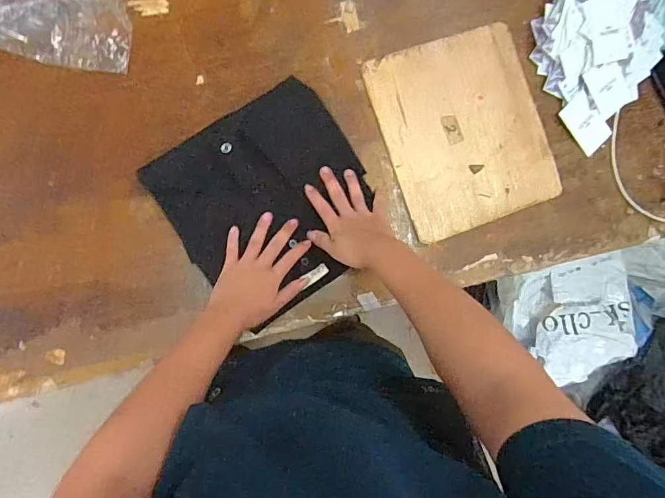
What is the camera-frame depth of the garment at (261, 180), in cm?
59.4
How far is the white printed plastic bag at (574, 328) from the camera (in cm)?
96.2
